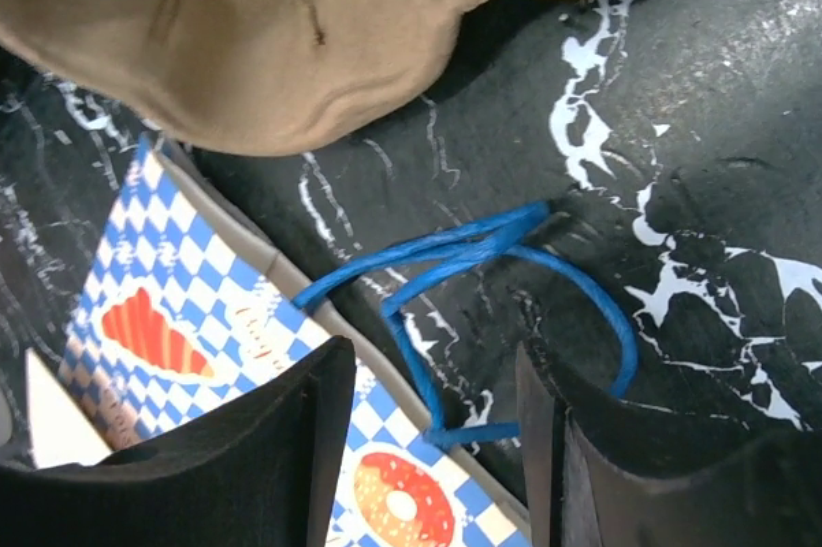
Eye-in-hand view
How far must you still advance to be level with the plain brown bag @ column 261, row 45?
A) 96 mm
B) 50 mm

A)

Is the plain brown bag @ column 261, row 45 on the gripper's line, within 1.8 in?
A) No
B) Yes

A)

